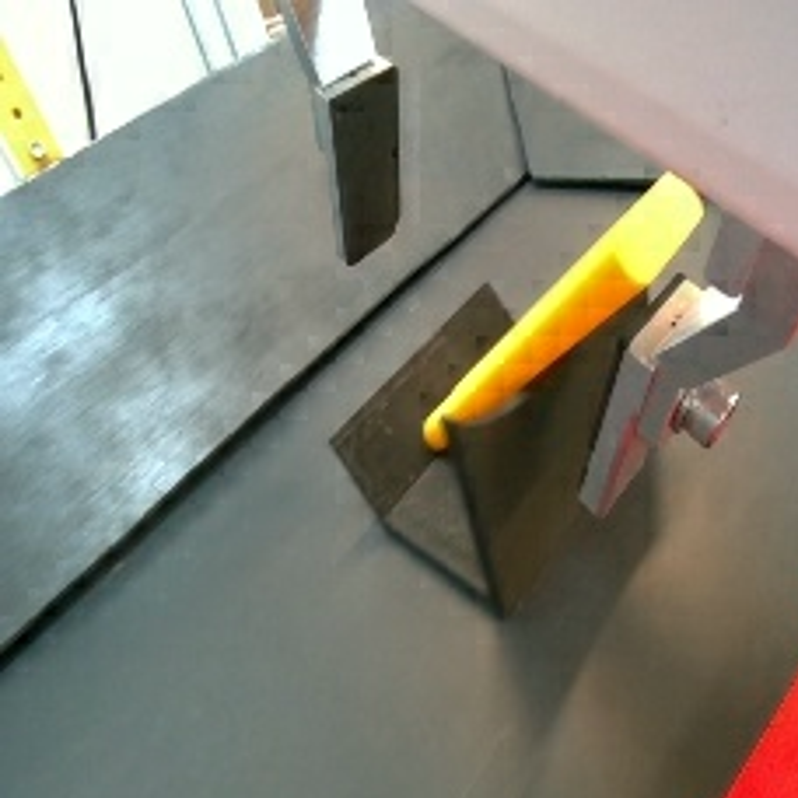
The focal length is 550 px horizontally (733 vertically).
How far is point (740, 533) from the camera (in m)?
0.21
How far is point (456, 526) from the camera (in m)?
0.25
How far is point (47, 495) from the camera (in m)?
0.32
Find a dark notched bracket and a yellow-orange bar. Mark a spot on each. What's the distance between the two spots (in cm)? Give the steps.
Dark notched bracket: pixel (491, 512), depth ≈ 19.9 cm
Yellow-orange bar: pixel (635, 250), depth ≈ 15.2 cm
Gap in the image plane ≈ 6.9 cm
Depth gap = 19.9 - 15.2 = 4.7 cm
Straight-line distance = √(gap in the image plane² + depth gap²) = √(6.9² + 4.7²) = 8.3 cm
